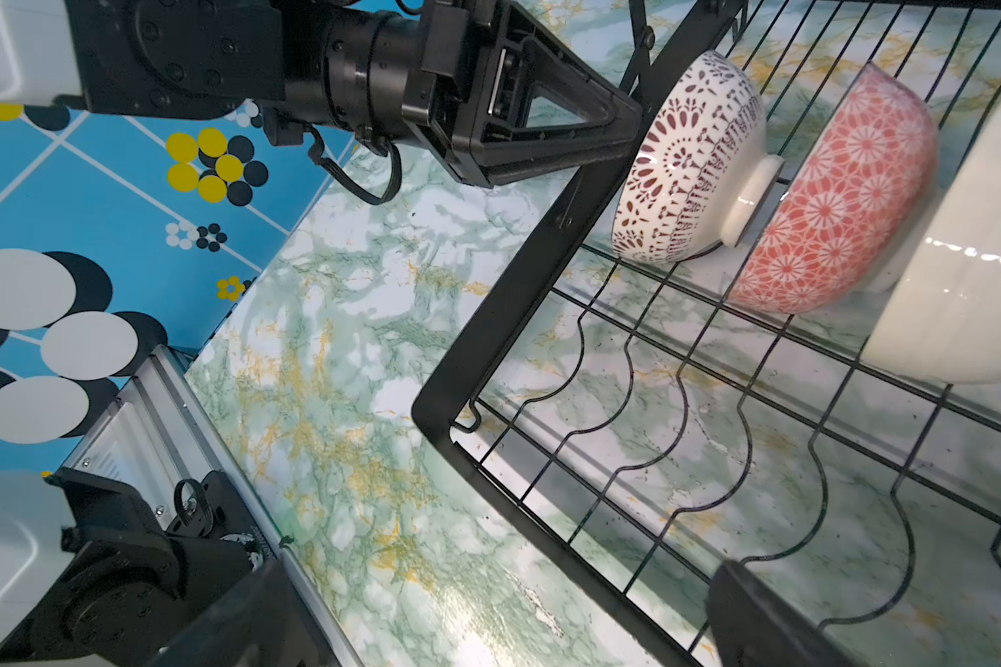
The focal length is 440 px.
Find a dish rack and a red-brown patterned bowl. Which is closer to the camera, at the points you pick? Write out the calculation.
Dish rack: at (678, 433), depth: about 25.7 cm
Red-brown patterned bowl: at (866, 174), depth: about 17.6 cm
Compare the depths: 17.6 < 25.7
Closer to the camera: red-brown patterned bowl
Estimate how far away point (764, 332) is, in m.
0.267
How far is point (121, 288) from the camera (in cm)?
44.6
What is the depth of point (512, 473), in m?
0.289
